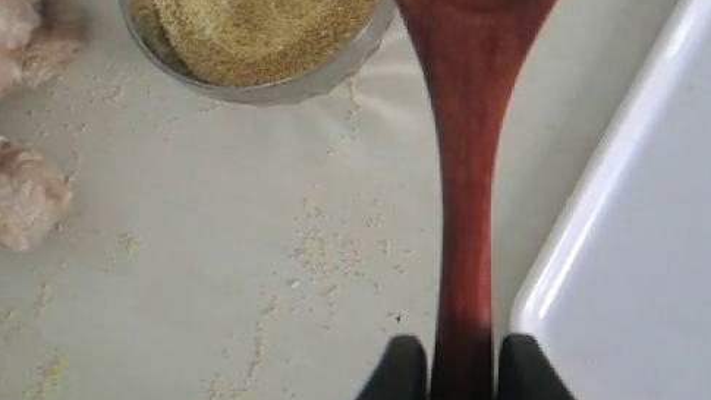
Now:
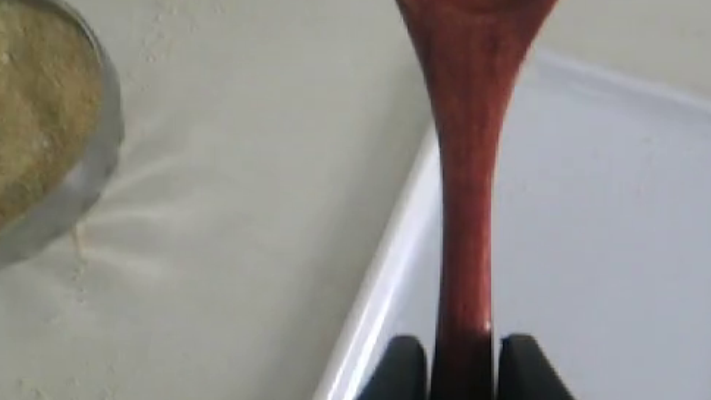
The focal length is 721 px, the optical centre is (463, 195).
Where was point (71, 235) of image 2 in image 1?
[347, 80]
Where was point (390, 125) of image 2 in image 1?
[638, 4]
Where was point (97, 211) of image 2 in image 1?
[367, 63]
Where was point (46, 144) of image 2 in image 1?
out of view
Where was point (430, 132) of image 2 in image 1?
[678, 14]
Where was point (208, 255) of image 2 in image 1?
hidden
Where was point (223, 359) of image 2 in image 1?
hidden
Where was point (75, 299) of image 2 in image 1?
[348, 137]
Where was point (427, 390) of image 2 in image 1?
on the gripper
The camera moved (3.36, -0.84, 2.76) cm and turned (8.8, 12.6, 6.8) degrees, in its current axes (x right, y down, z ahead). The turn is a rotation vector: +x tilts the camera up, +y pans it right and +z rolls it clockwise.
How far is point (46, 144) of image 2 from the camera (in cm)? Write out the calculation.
Same point in image 1: out of view, so can't triangulate
Estimated depth ≈ 32.2 cm
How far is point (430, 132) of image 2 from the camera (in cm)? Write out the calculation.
Same point in image 1: (678, 14)
Lens distortion: small
Corrected for the turn = (678, 14) rotated by (-8.8, -12.6, -6.8) degrees = (495, 119)
Parallax in x = 495 − 430 = 65 px
Pixels from centre = 495 − 463 = 32 px
Depth = (focal length × move right − pixels from centre × move ahead) / parallax = (721 × 3.36 − 32 × 2.76) / 65 = (2422.56 − 88.32) / 65 = 2334.24 / 65 = 35.9 cm
